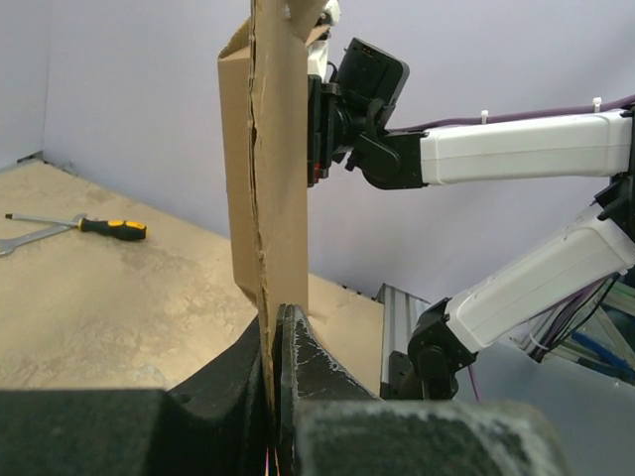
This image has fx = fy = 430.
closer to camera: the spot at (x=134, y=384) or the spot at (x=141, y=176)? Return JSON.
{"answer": "spot at (x=134, y=384)"}

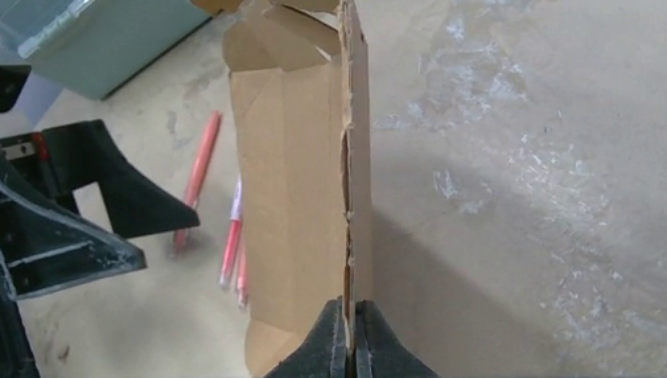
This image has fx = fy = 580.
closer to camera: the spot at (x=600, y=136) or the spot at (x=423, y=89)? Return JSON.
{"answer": "spot at (x=600, y=136)"}

